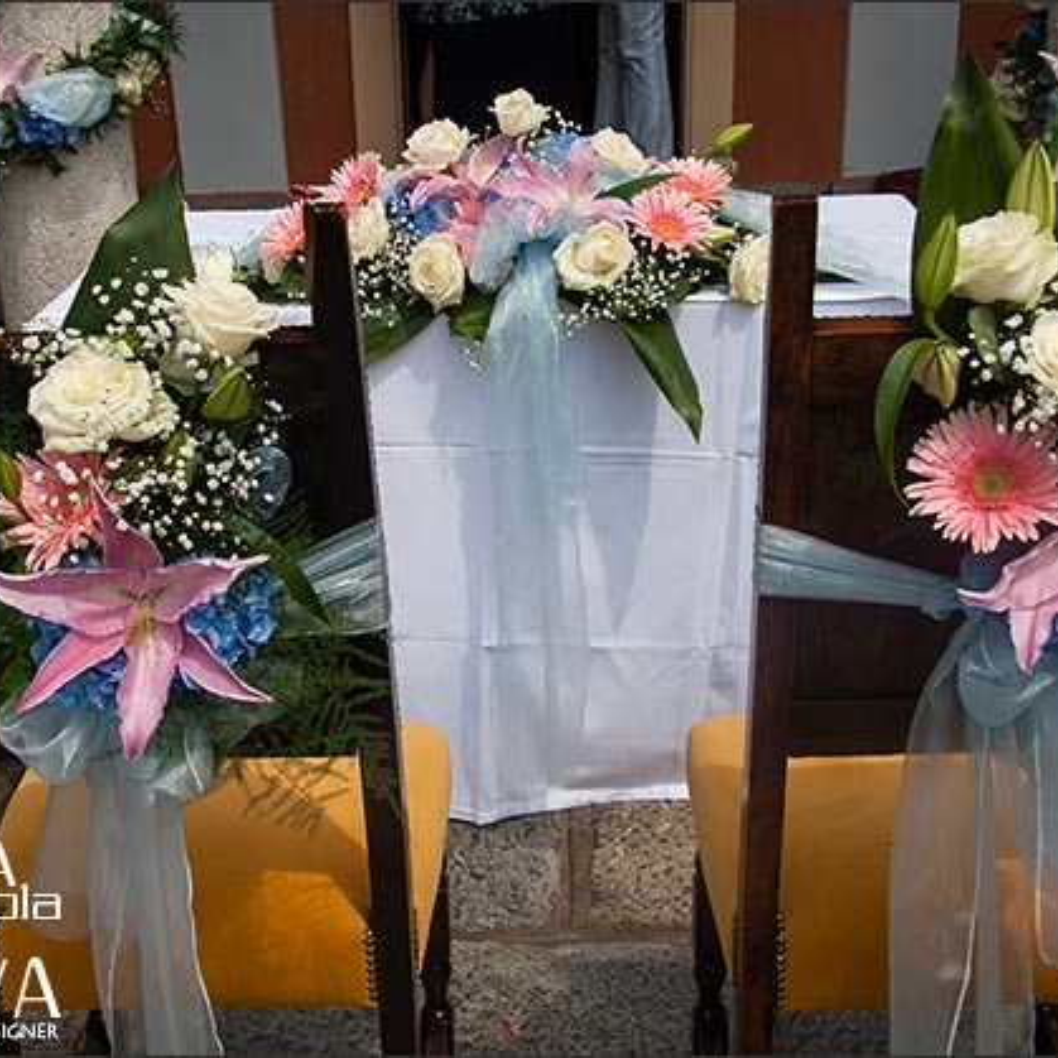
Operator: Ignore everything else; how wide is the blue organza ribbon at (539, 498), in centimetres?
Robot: The blue organza ribbon at (539, 498) is roughly 10.5 centimetres across.
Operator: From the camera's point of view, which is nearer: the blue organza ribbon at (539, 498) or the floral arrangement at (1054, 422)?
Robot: Of the blue organza ribbon at (539, 498) and the floral arrangement at (1054, 422), the one in front from the camera's view is the floral arrangement.
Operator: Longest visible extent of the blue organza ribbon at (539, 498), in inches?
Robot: Physically, the blue organza ribbon at (539, 498) is about 25.5 inches in length.
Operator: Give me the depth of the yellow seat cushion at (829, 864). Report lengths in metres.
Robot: The yellow seat cushion at (829, 864) is at a depth of 2.058 metres.
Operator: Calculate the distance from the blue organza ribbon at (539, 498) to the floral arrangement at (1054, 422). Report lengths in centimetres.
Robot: The direct distance between the blue organza ribbon at (539, 498) and the floral arrangement at (1054, 422) works out to 100.1 centimetres.
